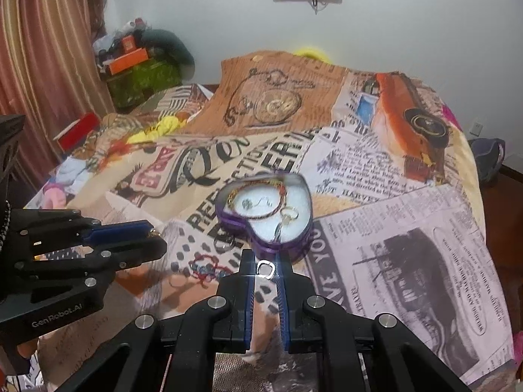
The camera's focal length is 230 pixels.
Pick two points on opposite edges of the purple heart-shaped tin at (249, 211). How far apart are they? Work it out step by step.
True size ~ 9.5 cm
Opposite edges: (215, 208), (313, 218)
Size in pixels = sqrt((313 - 215)**2 + (218 - 208)**2) = 99 px
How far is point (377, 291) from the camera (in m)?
0.17
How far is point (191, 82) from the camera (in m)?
1.67
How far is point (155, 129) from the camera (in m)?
0.62
